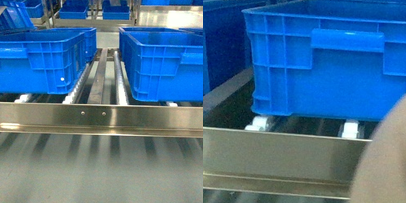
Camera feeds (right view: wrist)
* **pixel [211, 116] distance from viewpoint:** 549 millimetres
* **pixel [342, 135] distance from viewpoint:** 516 millimetres
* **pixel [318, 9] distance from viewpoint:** 874 millimetres
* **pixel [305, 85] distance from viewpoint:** 538 millimetres
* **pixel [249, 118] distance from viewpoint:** 630 millimetres
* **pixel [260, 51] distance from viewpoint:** 528 millimetres
